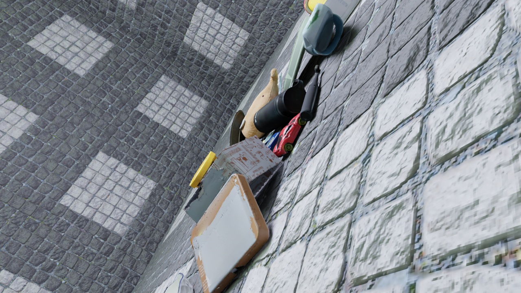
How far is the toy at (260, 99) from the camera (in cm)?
109.6
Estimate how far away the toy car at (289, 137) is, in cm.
74.6
